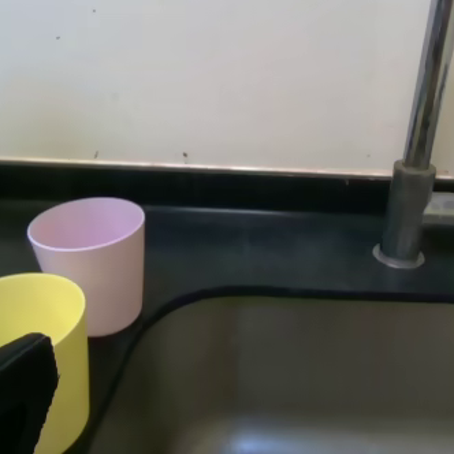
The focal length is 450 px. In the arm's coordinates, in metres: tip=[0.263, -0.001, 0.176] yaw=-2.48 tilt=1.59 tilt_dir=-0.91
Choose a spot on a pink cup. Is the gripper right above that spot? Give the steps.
Pink cup: at (84, 234)
Where the gripper would land: below the picture
Offset right in the picture ≈ -0.143 m
Offset up in the picture ≈ 0.213 m
Picture right, in the arm's axes = (cos(yaw), sin(yaw)) = (cos(-2.48), sin(-2.48)) = (-0.789, -0.614)
Picture up, in the arm's axes = (-sin(yaw), cos(yaw)) = (0.614, -0.789)
Move = offset right * picture right + offset up * picture up = -0.143 * (-0.789, -0.614) + 0.213 * (0.614, -0.789) = (0.244, -0.080) m
Goal = tip + move = (0.263, -0.001) + (0.244, -0.080) = (0.507, -0.081) m
Distance to move = sqrt(0.244^2 + (-0.080)^2) = 0.257 m
Lined up (within 0.02 m)? 0.257 >= 0.02, so no
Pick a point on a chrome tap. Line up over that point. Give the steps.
Chrome tap: at (417, 208)
Where the gripper would land: below the picture
Offset right in the picture ≈ 0.124 m
Offset up in the picture ≈ 0.276 m
Picture right, in the arm's axes = (cos(yaw), sin(yaw)) = (cos(-2.48), sin(-2.48)) = (-0.789, -0.614)
Picture up, in the arm's axes = (-sin(yaw), cos(yaw)) = (0.614, -0.789)
Move = offset right * picture right + offset up * picture up = 0.124 * (-0.789, -0.614) + 0.276 * (0.614, -0.789) = (0.072, -0.294) m
Goal = tip + move = (0.263, -0.001) + (0.072, -0.294) = (0.335, -0.295) m
Distance to move = sqrt(0.072^2 + (-0.294)^2) = 0.303 m
Lined up to begin with (within 0.02 m)? 0.303 >= 0.02, so no
